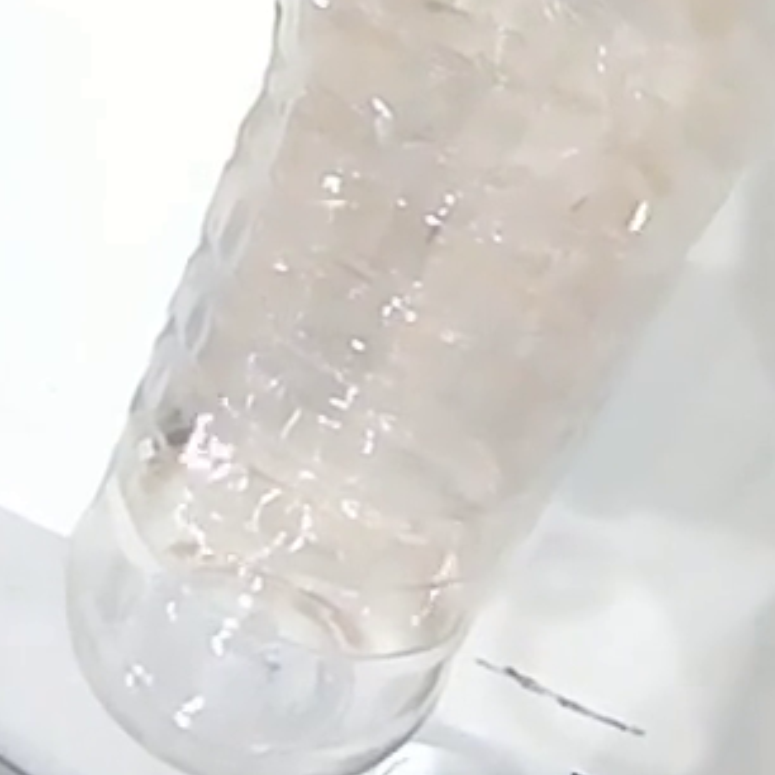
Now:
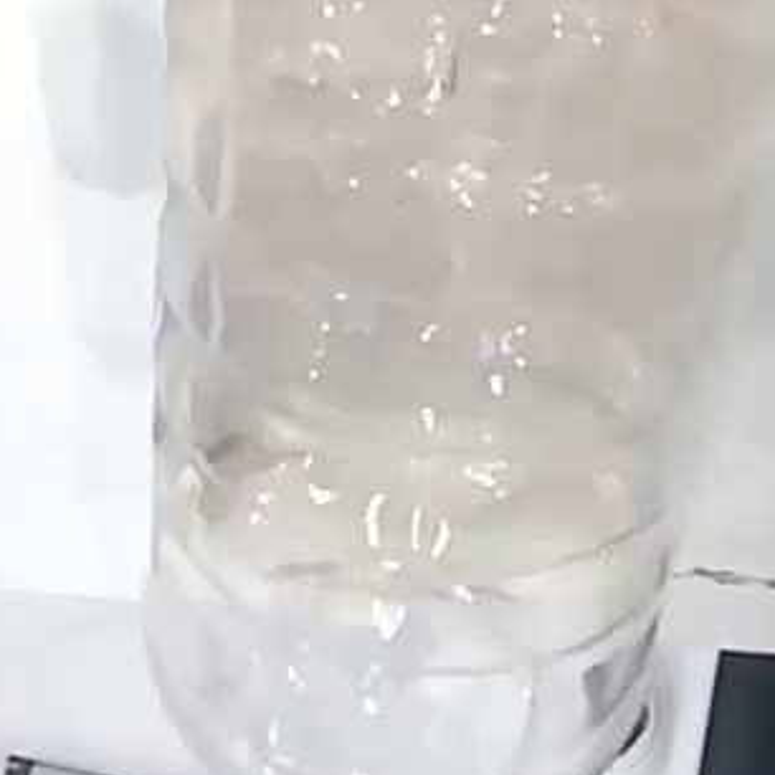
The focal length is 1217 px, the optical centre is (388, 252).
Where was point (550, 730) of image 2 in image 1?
[348, 712]
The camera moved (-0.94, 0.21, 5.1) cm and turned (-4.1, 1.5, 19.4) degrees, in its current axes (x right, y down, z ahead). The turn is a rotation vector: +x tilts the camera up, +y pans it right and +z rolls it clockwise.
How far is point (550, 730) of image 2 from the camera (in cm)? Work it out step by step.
Same point in image 1: (348, 712)
Lens distortion: small
Corrected for the turn = (348, 712) rotated by (4.1, -1.5, -19.4) degrees = (455, 609)
Parallax in y = 609 - 730 = -121 px
Pixels from centre = 609 - 252 = 357 px
Depth = (focal length · move down - pixels from centre · move ahead) / parallax = (1217 · 0.21 - 357 · 5.1) / (-121) = (255.57 - 1820.7) / (-121) = -1565.13 / (-121) = 12.9 cm
